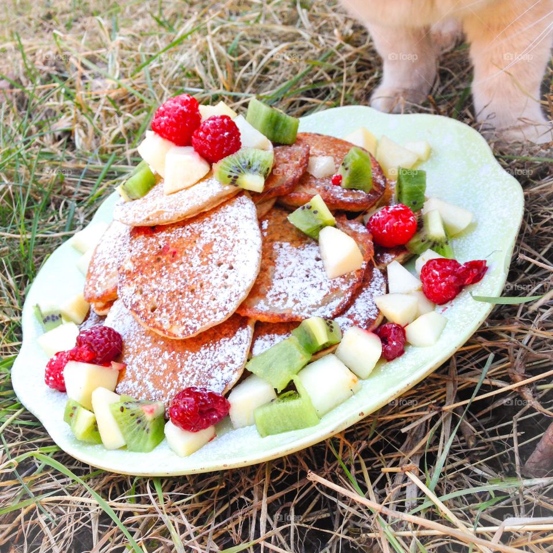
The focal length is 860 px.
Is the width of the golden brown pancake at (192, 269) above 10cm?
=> no
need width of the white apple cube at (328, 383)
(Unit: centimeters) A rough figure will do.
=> 3cm
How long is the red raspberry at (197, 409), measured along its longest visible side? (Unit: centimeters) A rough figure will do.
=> 3cm
